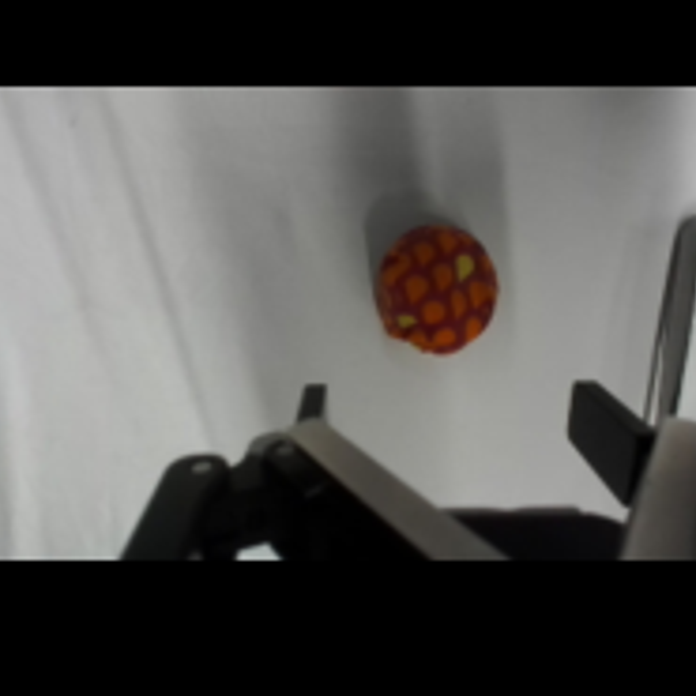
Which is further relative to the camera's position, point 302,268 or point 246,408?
point 246,408

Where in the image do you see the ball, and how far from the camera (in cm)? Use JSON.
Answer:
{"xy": [438, 287], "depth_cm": 21.6}

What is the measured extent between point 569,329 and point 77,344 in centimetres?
29.8

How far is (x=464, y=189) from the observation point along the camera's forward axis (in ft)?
0.807

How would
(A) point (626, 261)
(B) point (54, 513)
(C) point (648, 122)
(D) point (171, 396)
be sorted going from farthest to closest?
1. (B) point (54, 513)
2. (D) point (171, 396)
3. (A) point (626, 261)
4. (C) point (648, 122)

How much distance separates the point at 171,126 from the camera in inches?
9.32

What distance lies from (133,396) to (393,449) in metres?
0.169

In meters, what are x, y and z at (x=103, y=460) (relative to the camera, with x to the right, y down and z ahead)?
(-0.161, 0.074, 0.307)

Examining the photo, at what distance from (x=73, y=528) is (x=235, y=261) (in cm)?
22.4

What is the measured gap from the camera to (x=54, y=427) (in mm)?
299

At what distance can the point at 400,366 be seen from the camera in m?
0.282

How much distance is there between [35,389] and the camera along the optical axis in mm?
290

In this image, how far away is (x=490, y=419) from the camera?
29.3 cm

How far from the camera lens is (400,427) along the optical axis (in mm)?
296

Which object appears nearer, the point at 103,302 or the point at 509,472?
the point at 103,302

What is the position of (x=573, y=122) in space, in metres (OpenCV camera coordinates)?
(0.119, -0.120, 0.233)

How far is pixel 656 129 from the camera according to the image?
0.234m

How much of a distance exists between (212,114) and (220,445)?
0.650 ft
